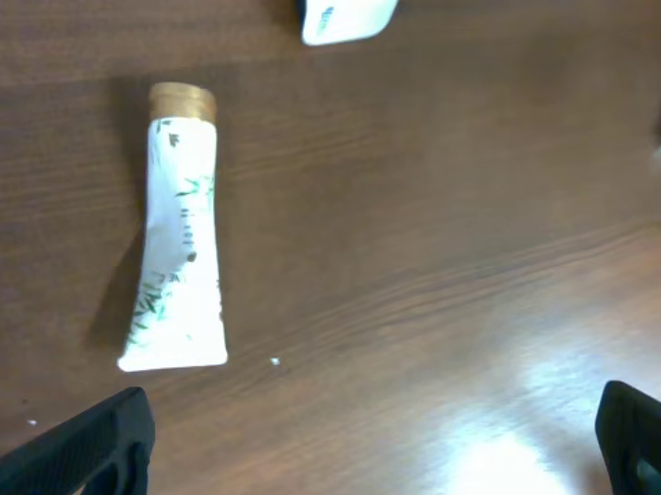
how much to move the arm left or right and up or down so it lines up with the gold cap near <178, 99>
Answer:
About 14.7 cm to the left and 2.7 cm up.
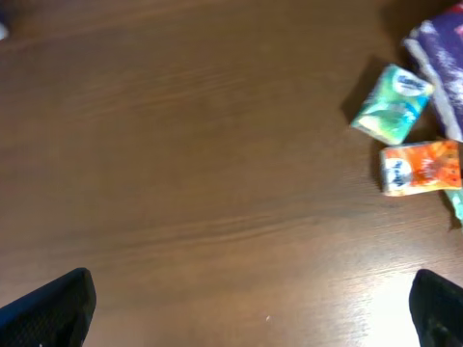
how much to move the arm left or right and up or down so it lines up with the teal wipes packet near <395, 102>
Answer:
About 15.5 cm to the right and 0.2 cm up.
